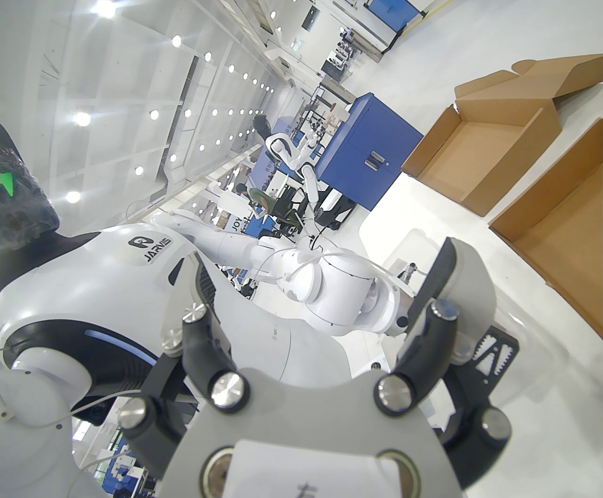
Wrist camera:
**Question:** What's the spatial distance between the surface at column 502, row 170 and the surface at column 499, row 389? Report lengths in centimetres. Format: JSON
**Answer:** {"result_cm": 36.9}

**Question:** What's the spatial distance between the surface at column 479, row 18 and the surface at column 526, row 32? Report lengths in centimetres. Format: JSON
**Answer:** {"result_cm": 106.9}

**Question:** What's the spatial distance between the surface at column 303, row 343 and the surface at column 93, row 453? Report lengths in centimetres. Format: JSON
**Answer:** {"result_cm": 501.5}

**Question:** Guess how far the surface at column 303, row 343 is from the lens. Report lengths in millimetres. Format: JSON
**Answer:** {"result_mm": 492}

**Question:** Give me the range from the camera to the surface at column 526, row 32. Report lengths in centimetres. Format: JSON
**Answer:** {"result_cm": 158.8}

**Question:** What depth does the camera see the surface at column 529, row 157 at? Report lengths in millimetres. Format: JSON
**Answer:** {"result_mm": 404}

